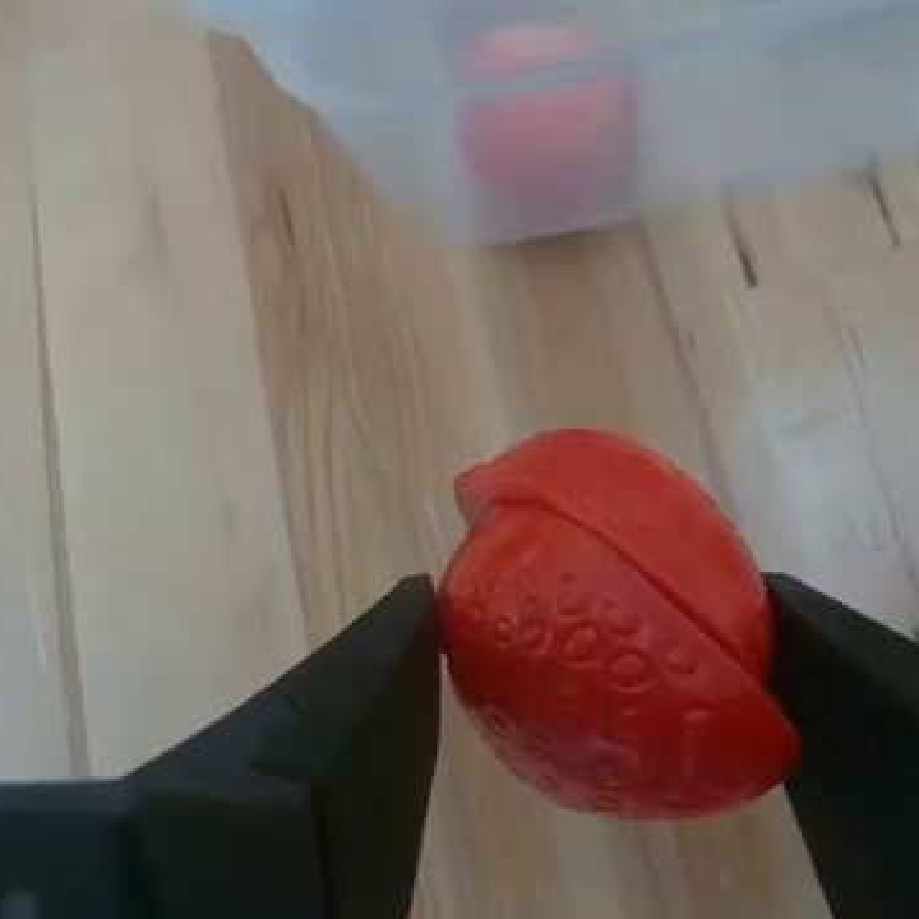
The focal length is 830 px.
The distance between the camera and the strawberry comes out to 0.085 m.
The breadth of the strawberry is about 0.037 m.
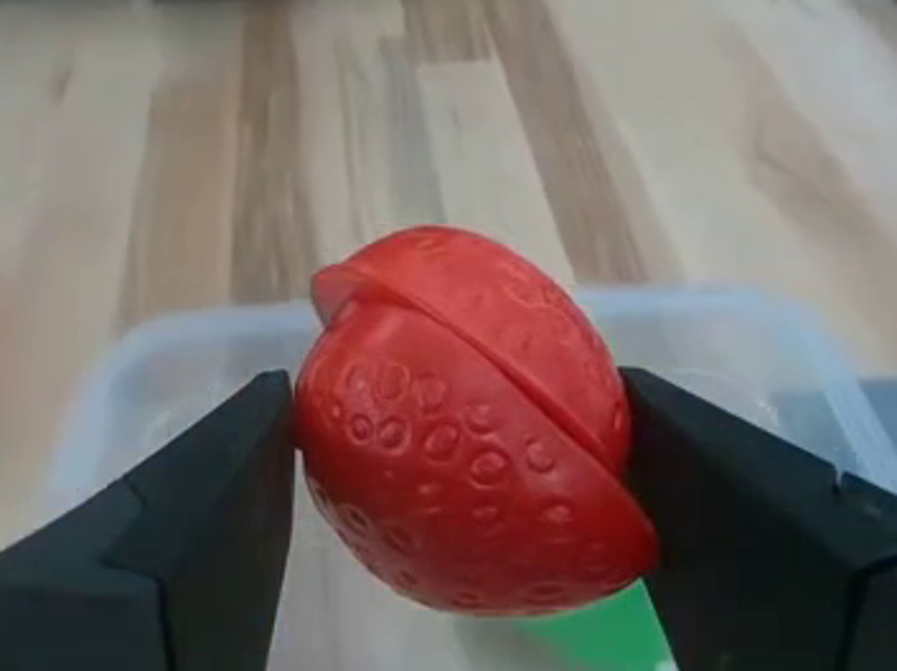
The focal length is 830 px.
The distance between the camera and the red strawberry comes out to 0.085 m.
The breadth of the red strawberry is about 0.038 m.
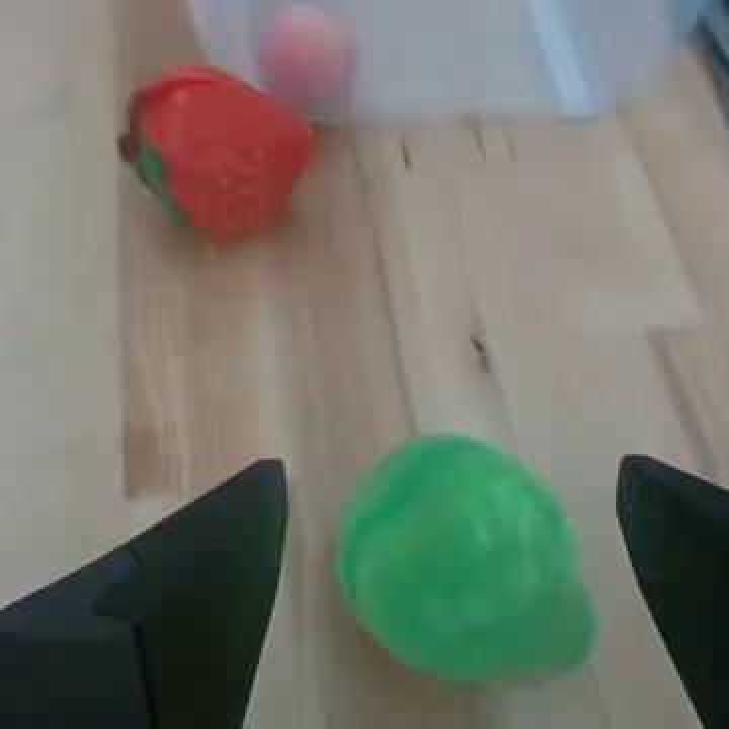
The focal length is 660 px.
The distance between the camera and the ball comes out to 0.129 m.
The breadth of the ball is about 0.050 m.
